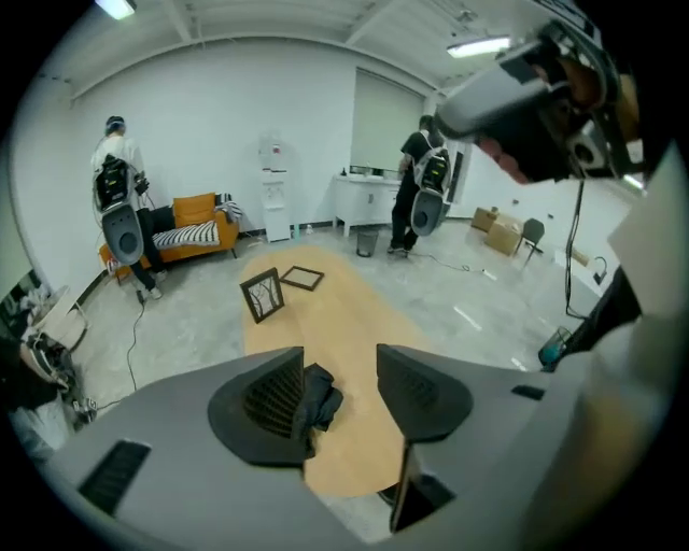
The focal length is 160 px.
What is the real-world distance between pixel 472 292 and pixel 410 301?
2.380 feet

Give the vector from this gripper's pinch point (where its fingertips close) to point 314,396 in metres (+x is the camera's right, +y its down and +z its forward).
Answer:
(-0.060, 0.178, 0.145)

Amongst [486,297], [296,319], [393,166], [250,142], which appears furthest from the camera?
[393,166]

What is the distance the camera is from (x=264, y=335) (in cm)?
41.7

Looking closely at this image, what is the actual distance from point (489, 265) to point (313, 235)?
2465 millimetres

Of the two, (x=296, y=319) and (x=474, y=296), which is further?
(x=474, y=296)

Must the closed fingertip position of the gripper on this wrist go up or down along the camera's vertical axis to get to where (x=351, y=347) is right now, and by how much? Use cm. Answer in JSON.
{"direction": "down", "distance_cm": 14.6}

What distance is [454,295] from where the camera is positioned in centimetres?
125.7

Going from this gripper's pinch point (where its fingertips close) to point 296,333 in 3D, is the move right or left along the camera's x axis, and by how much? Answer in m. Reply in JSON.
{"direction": "left", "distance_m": 0.139}

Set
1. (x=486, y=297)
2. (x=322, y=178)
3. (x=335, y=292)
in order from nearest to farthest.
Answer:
1. (x=335, y=292)
2. (x=486, y=297)
3. (x=322, y=178)

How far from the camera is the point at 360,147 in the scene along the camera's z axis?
2071 mm

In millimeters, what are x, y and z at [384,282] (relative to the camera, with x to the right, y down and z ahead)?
(360, 90, 1358)

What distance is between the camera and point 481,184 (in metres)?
3.58

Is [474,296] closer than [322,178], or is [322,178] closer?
[474,296]

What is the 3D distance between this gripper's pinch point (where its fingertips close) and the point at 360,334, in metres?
0.36

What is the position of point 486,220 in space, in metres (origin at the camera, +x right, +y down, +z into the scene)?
(3.684, -1.338, 3.268)

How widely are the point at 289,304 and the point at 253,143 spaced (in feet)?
6.60

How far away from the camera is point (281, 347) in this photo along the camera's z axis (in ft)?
1.29

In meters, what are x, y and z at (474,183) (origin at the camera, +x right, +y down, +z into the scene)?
(3.668, -2.478, 3.460)

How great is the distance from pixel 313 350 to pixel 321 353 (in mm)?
22

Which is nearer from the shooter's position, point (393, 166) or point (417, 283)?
point (417, 283)

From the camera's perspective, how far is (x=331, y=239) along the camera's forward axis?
6.593ft

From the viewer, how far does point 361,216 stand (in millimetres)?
2087

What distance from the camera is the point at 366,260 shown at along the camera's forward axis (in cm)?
163.7

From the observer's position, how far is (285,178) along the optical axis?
160.4cm

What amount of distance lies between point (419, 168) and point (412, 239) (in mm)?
744

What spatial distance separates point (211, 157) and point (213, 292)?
1527 millimetres
